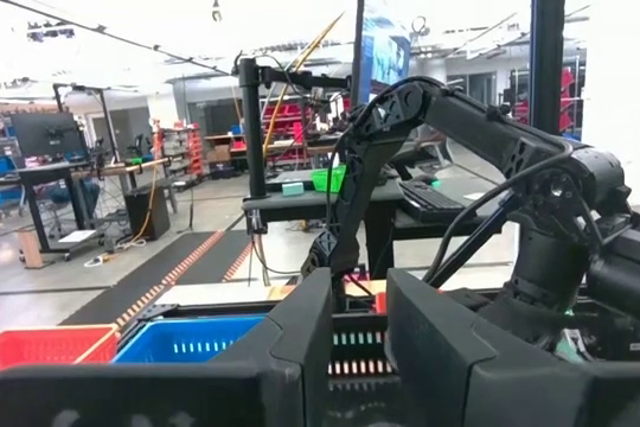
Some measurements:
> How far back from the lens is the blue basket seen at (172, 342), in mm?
321 millimetres
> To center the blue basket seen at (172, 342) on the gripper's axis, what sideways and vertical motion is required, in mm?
left 139 millimetres, down 153 millimetres
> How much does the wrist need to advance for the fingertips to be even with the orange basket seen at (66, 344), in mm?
211 millimetres
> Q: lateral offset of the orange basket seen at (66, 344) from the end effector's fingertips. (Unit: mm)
left 264 millimetres
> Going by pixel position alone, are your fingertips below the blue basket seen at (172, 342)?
no
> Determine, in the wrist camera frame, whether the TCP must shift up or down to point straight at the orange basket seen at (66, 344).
down
